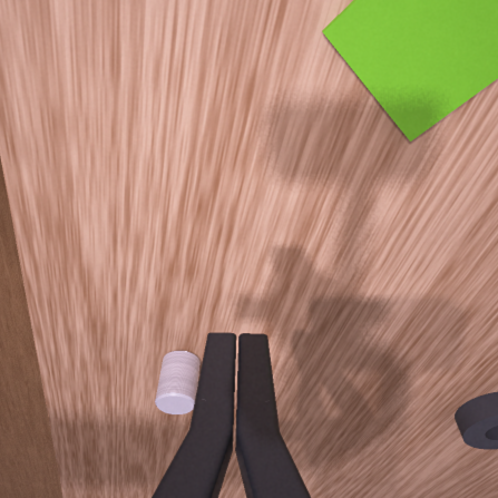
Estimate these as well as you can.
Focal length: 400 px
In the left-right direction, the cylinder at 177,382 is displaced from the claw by 5 centimeters to the left.
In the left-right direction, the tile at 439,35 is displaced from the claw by 8 centimeters to the right.
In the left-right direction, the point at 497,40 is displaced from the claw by 11 centimeters to the right.
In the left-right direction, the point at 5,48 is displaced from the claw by 10 centimeters to the left.
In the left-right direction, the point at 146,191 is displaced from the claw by 5 centimeters to the left.
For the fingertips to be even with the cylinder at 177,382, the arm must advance 9 centimeters.
